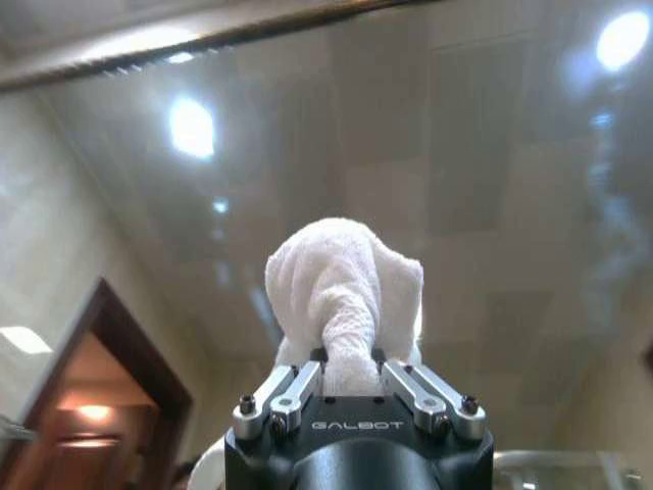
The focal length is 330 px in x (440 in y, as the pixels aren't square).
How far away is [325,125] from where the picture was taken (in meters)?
1.111

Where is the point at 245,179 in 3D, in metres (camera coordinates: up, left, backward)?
(0.198, 0.323, -1.252)

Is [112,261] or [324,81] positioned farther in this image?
[112,261]

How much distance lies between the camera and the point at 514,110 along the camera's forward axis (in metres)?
1.042

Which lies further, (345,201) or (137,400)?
(137,400)

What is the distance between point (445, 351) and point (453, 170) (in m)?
0.872

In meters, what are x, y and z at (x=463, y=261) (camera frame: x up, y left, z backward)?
(-0.041, -0.564, -1.407)

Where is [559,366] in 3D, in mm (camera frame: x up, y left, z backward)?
(-477, -1231, -1772)

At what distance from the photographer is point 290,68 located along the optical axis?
40.09 inches

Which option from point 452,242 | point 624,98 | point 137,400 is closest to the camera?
point 624,98

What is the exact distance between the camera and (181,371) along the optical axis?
179.4 cm

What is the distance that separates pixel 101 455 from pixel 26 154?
48.15 inches

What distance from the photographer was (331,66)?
1.007 metres

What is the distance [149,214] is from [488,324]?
159.5 centimetres

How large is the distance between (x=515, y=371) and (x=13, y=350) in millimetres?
2176

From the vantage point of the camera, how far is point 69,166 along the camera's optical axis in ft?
4.009

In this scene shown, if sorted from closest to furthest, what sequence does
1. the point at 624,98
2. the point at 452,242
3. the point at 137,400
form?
the point at 624,98 < the point at 452,242 < the point at 137,400

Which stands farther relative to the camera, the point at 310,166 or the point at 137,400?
the point at 137,400

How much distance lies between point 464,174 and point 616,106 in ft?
1.488

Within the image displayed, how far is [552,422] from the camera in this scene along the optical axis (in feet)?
6.856

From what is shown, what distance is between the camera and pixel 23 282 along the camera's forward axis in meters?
1.065

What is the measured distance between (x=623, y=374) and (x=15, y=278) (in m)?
2.381

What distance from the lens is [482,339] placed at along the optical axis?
66.32 inches
